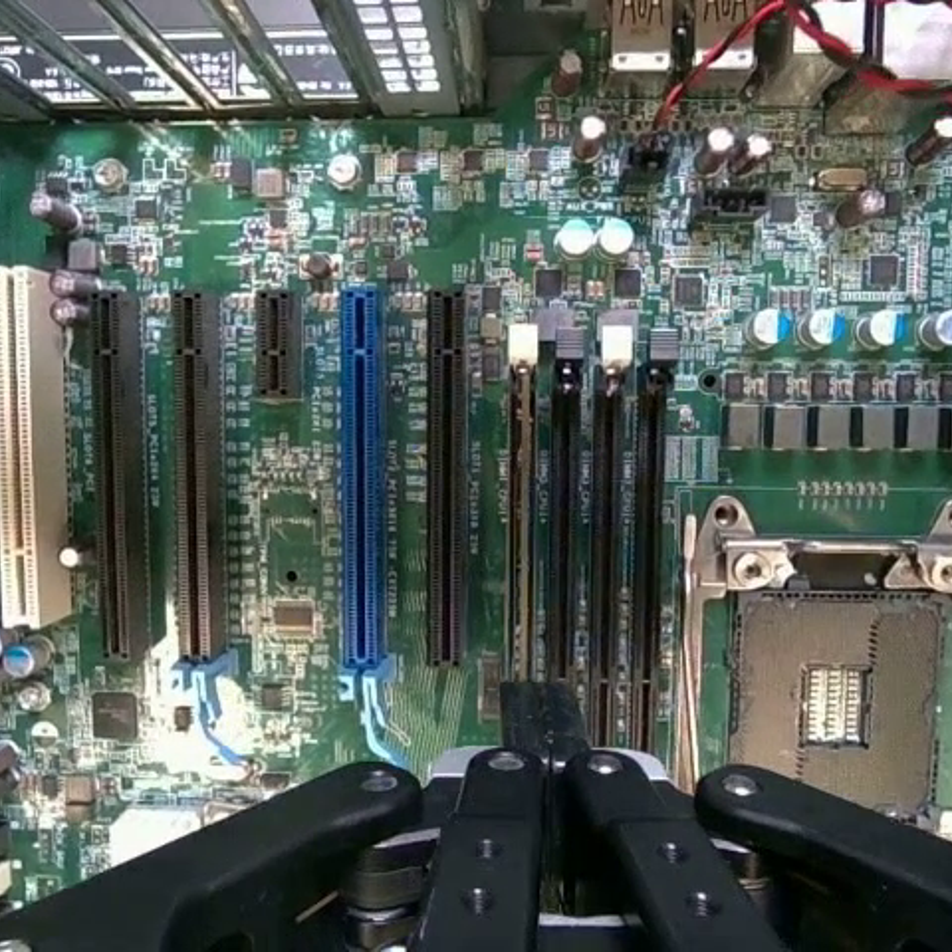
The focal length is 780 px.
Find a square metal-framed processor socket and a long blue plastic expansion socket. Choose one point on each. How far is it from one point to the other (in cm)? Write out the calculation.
Square metal-framed processor socket: pixel (835, 695), depth: about 19.0 cm
Long blue plastic expansion socket: pixel (363, 478), depth: about 18.6 cm
Offset in the image plane: about 12.6 cm
Depth offset = 19.0 - 18.6 = 0.4 cm
Total distance = sqrt(offset in the image plane^2 + depth offset^2) = sqrt(12.6^2 + 0.4^2) = 12.6 cm
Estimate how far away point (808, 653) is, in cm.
18.9
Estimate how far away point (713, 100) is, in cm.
18.0
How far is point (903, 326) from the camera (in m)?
0.182
